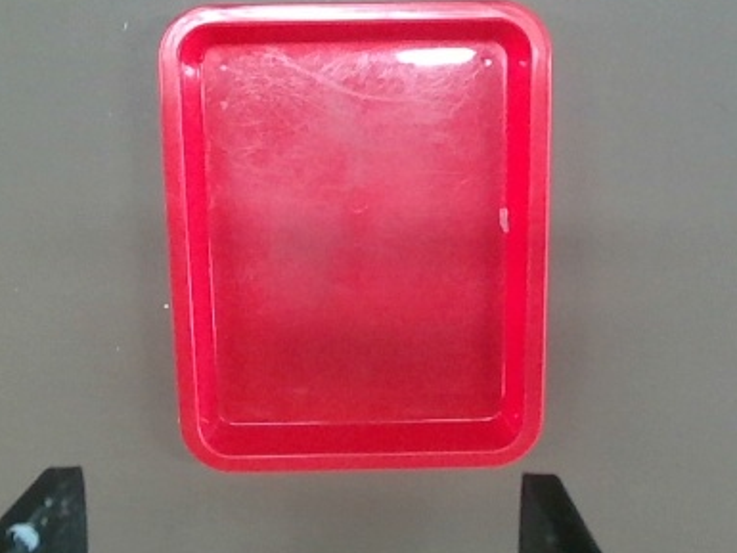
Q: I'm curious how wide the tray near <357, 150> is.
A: Close to 26.7 centimetres.
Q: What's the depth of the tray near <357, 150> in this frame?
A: Its depth is about 53.9 centimetres.
